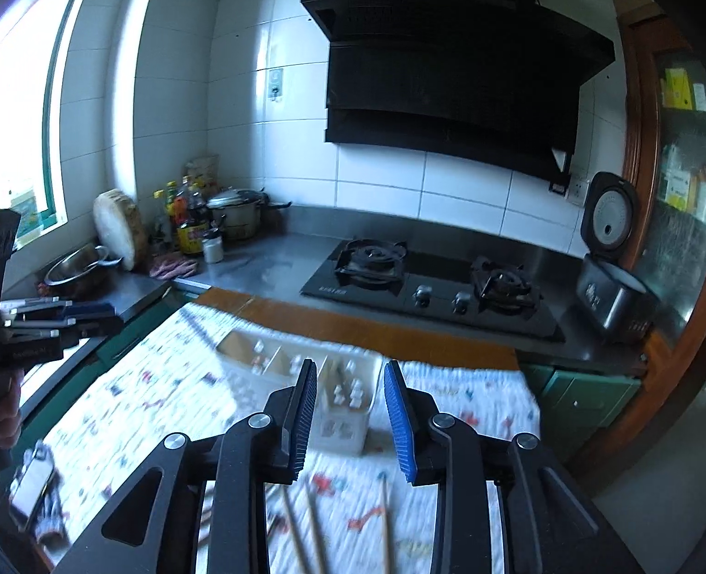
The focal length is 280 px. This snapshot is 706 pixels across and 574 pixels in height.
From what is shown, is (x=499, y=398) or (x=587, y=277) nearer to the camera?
(x=499, y=398)

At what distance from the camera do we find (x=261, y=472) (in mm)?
61

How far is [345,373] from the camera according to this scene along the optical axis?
33.5 cm

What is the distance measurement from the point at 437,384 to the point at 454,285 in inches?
17.77

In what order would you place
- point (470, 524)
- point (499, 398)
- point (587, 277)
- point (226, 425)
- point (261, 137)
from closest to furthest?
point (470, 524), point (226, 425), point (499, 398), point (587, 277), point (261, 137)

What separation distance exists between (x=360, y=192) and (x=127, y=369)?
956 millimetres

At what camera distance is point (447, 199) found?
979mm

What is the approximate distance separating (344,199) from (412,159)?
1.021ft

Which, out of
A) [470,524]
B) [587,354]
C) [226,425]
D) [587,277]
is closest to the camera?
[470,524]

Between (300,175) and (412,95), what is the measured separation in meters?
0.55

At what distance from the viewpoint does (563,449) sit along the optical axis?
0.65 meters

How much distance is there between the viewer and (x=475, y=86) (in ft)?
2.24

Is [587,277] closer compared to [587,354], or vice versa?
[587,354]

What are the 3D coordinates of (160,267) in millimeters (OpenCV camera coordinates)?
(-619, -68, 763)

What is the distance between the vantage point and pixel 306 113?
3.114 feet

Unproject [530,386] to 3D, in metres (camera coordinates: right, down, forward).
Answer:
(0.473, 0.258, 0.609)

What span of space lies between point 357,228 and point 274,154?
0.47 meters

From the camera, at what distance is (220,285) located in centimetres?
74.8

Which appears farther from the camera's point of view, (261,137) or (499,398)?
(261,137)

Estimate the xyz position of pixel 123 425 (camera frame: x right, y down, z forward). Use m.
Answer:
(-0.371, 0.219, 0.304)

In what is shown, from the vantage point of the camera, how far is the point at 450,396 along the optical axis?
43.8 centimetres

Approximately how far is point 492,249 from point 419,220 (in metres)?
0.30

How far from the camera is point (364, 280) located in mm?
826
